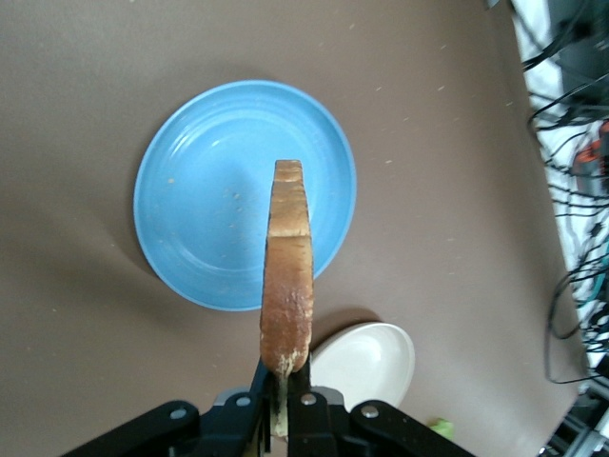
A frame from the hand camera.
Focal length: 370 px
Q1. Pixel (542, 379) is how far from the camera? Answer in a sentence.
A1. In camera coordinates, pixel (542, 379) has a depth of 89.4 centimetres.

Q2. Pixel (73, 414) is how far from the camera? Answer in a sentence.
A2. In camera coordinates, pixel (73, 414) has a depth of 30.9 centimetres.

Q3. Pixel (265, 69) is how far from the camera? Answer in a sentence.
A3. In camera coordinates, pixel (265, 69) has a depth of 30.4 centimetres.

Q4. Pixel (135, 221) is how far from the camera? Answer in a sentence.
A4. In camera coordinates, pixel (135, 221) has a depth of 26.9 centimetres.

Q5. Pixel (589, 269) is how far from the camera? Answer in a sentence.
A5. In camera coordinates, pixel (589, 269) has a depth of 81.7 centimetres.

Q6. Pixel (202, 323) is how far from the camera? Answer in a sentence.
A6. In camera coordinates, pixel (202, 323) has a depth of 34.7 centimetres.

